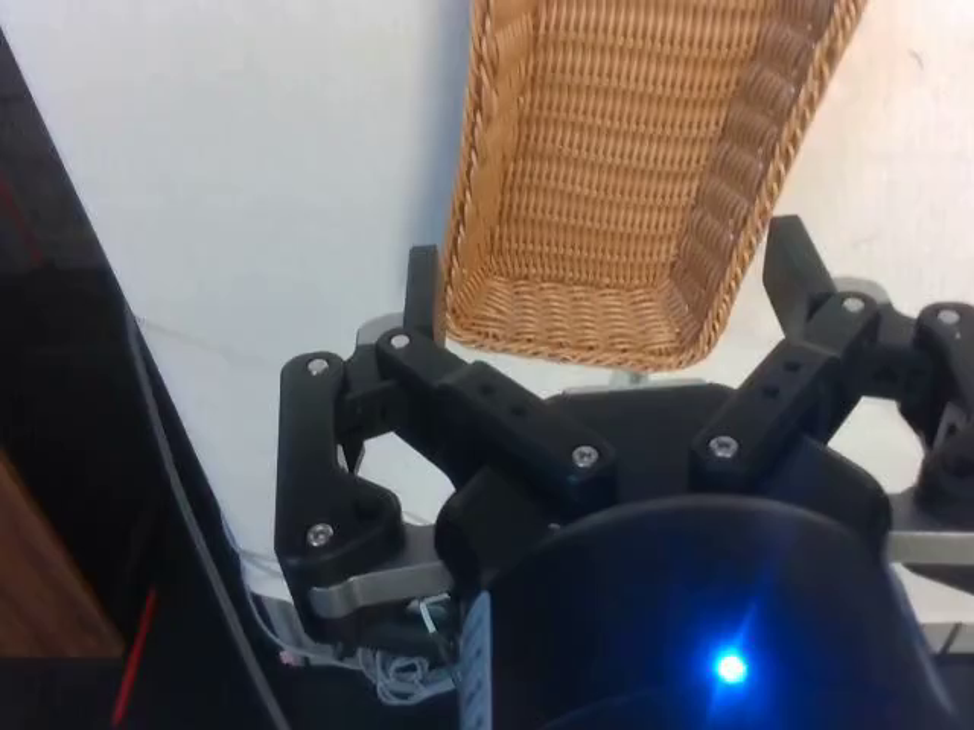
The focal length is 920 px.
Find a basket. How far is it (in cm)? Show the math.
Location: (633, 128)
Opposite edges: (461, 152), (780, 188)
Size in pixels = √((780 - 461)² + (188 - 152)²) = 321 px
Actual size ≈ 18.5 cm
Distance from the camera = focal length × actual size / size in pixels = 920 × 18.5 / 321 = 53.0 cm
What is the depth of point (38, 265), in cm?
159.4
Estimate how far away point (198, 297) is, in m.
0.688
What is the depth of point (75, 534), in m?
1.263
